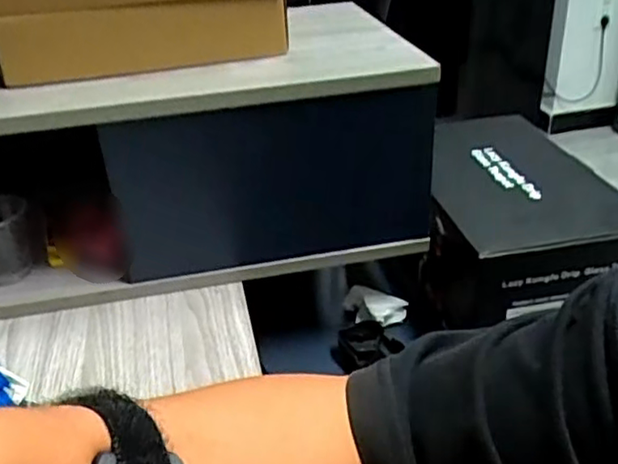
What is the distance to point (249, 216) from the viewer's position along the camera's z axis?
654 millimetres

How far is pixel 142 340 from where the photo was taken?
57.6 cm

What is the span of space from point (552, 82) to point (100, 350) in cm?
206.2

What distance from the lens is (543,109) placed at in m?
2.38

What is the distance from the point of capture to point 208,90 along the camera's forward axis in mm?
553

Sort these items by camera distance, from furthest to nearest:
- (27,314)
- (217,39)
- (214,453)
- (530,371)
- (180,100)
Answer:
1. (217,39)
2. (27,314)
3. (180,100)
4. (530,371)
5. (214,453)

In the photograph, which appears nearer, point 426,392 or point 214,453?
point 214,453

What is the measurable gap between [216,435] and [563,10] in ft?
6.81

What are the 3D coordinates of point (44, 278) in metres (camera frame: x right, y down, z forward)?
(-0.265, 0.047, 0.638)

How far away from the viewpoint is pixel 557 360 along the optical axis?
246 mm

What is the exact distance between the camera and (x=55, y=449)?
17.1 cm

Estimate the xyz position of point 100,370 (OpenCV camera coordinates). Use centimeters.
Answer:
(-17.9, 11.8, 54.7)

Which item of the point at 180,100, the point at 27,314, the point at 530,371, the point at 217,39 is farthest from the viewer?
the point at 217,39

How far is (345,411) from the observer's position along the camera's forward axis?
0.28 m

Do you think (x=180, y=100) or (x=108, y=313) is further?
(x=108, y=313)

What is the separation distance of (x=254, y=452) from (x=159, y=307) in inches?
16.10

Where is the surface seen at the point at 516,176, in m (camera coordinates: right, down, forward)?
(0.223, -0.060, 0.697)

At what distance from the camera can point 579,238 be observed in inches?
23.50

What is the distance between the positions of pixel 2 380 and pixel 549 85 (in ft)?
7.08

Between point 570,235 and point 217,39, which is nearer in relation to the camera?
point 570,235

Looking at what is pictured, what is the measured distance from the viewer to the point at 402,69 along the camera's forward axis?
1.842ft

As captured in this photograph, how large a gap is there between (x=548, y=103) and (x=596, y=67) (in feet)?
0.69

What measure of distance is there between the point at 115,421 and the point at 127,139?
41.1 cm
